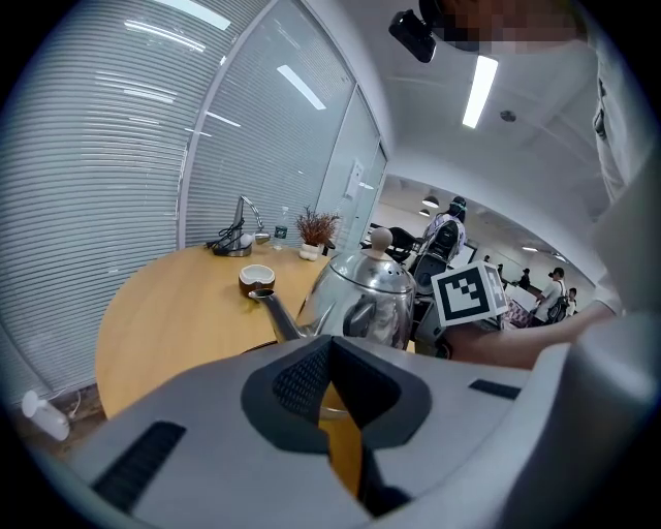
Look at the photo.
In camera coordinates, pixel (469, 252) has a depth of 1830 millimetres.
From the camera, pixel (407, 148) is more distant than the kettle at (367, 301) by 2457 millimetres.
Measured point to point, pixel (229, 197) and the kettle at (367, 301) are 880 millimetres apart.
